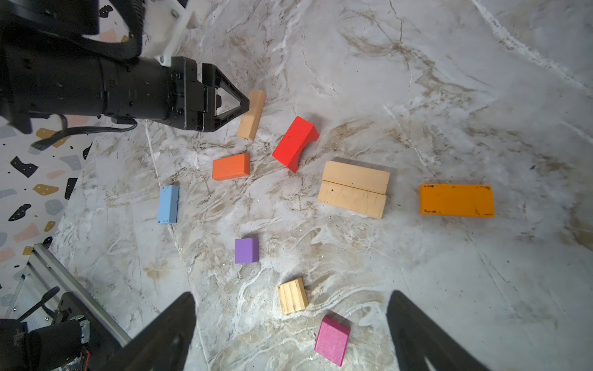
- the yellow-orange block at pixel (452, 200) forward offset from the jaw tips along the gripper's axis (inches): 4
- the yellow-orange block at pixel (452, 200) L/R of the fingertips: right
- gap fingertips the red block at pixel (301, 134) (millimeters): 203
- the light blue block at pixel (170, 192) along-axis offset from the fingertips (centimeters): 25
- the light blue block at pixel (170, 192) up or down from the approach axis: down
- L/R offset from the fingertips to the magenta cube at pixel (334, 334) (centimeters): right by 5
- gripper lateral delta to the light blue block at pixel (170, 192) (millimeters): left by 204
